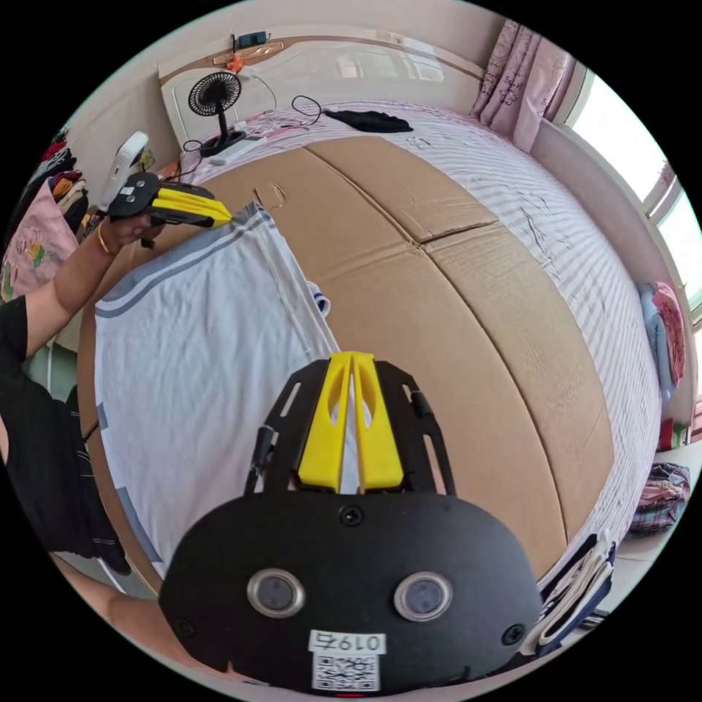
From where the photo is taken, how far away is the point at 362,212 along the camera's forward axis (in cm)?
37.1

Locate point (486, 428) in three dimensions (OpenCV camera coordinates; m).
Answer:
(0.204, 0.114, 0.256)

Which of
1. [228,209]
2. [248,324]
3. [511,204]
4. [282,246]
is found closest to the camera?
[248,324]

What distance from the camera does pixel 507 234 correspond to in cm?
39.1

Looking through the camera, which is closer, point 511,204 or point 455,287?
point 455,287

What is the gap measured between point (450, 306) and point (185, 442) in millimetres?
458

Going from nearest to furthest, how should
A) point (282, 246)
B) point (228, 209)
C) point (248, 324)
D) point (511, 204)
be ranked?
1. point (248, 324)
2. point (282, 246)
3. point (228, 209)
4. point (511, 204)

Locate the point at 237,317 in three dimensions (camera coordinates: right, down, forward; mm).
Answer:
(-170, -51, 280)

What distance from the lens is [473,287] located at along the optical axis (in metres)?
0.327

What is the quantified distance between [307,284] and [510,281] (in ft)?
1.324

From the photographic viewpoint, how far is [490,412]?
0.864ft

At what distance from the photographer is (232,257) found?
0.310 metres

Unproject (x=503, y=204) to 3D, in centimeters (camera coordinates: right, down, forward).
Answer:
(54.1, -52.3, 50.2)

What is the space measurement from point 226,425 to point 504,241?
2.196 feet

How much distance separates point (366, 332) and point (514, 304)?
1.006 feet

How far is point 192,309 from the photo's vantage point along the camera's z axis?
279mm

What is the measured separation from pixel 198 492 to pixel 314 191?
0.616 m

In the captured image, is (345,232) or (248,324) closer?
(248,324)

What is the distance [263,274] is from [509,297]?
1.484 ft

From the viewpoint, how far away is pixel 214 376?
252 millimetres

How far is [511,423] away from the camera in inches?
10.18

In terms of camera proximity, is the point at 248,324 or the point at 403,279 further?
the point at 403,279

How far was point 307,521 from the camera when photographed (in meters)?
0.042
